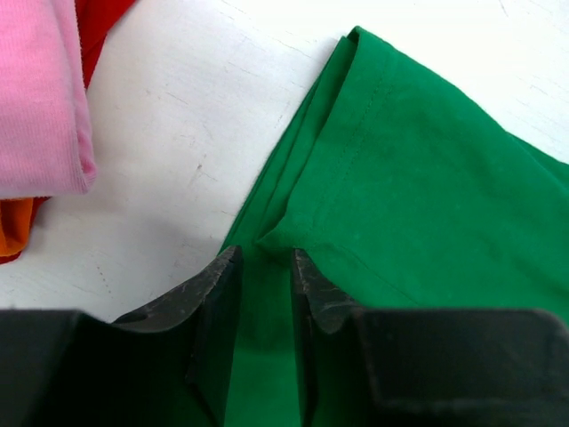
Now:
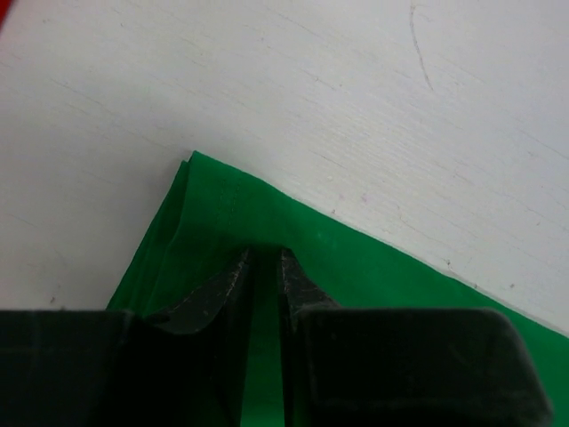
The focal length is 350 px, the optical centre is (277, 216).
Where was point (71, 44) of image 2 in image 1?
out of view
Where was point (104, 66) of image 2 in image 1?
out of view
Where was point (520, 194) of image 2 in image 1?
out of view
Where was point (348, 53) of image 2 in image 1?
out of view
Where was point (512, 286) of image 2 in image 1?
out of view
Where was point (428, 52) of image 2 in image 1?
out of view
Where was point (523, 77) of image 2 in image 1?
out of view
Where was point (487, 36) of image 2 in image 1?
out of view
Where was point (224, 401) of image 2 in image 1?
on the gripper
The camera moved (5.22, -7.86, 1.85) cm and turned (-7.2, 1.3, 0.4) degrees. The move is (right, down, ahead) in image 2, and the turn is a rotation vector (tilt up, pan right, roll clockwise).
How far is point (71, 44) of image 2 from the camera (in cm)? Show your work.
Same point in image 1: out of view, so can't triangulate
Depth by eye ≈ 14.2 cm
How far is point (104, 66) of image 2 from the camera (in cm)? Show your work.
Same point in image 1: out of view, so can't triangulate
Depth by eye ≈ 14.4 cm
